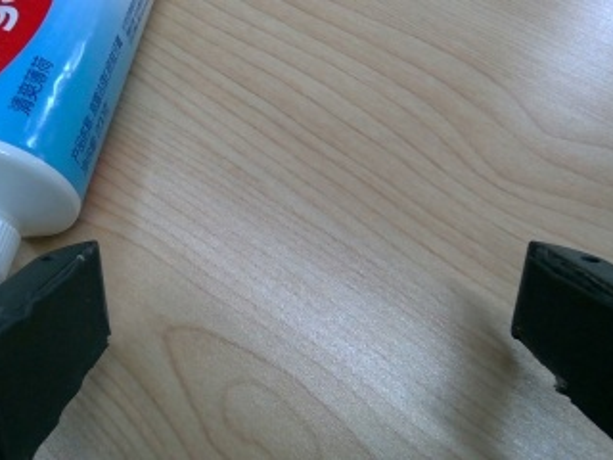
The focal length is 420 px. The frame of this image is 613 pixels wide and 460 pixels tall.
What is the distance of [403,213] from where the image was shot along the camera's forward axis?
0.121m

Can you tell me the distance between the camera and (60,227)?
0.326ft

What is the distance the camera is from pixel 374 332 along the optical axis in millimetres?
105

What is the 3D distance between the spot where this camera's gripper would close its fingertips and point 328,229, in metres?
0.010

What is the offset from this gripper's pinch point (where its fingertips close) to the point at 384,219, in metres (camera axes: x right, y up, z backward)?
(0.022, 0.009, -0.007)

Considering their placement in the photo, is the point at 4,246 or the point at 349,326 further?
the point at 349,326

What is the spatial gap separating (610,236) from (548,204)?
0.057 ft

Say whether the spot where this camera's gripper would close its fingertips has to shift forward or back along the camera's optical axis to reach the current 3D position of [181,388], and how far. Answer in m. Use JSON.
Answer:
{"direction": "back", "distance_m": 0.018}

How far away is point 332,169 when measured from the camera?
126 mm

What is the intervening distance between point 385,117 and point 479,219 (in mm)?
43

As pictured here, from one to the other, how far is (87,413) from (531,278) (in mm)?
98

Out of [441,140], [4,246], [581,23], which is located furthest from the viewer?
[581,23]

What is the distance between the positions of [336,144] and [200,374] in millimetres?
78

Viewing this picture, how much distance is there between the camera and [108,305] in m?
0.102

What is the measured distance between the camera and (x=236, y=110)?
0.134 meters

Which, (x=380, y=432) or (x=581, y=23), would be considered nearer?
(x=380, y=432)

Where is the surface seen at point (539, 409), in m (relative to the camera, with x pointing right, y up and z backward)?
(0.053, -0.041, -0.099)

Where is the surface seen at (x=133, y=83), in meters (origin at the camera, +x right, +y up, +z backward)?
(-0.059, 0.050, -0.137)

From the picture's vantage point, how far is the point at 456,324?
107 mm

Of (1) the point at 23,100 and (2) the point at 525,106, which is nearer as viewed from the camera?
(1) the point at 23,100

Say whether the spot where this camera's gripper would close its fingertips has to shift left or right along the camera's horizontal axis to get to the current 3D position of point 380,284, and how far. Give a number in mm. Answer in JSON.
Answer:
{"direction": "right", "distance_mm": 20}

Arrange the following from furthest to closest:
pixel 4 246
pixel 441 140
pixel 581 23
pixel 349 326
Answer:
1. pixel 581 23
2. pixel 441 140
3. pixel 349 326
4. pixel 4 246

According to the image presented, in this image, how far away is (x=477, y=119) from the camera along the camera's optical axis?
0.139 metres

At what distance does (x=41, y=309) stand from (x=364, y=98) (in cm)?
11.5

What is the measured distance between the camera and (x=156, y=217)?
4.51 inches

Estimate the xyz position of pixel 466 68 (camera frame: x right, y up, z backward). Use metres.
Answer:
(0.056, 0.057, -0.150)
